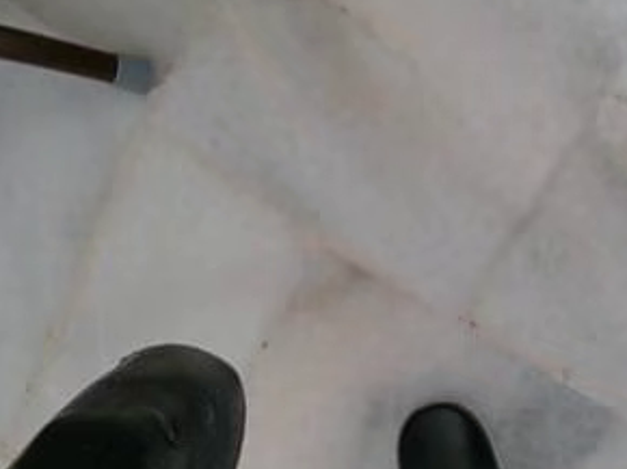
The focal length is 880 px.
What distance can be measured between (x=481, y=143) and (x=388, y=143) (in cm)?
6.7

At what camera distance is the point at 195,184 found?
66.4cm

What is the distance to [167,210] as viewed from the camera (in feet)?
2.18

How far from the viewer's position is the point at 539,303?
0.63 metres

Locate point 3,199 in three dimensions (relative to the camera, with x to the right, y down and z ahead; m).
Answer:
(-0.218, -0.023, 0.684)

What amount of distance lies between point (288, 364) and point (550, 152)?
9.65 inches

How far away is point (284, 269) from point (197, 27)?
183 mm

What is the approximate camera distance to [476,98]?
0.64 meters

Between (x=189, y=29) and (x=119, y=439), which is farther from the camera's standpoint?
(x=189, y=29)

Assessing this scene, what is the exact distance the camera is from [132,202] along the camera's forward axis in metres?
0.67

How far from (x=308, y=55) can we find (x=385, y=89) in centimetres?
6.1

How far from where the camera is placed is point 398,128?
64.8 cm

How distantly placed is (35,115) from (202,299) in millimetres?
176

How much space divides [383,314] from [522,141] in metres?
0.16

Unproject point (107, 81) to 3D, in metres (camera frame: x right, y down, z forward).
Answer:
(-0.136, -0.103, 0.646)

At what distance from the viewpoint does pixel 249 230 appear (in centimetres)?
65.7

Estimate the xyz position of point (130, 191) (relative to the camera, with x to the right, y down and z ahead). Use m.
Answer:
(-0.127, -0.029, 0.670)

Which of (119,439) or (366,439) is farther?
(366,439)

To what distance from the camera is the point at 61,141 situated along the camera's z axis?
2.230 feet

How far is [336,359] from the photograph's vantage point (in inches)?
25.27
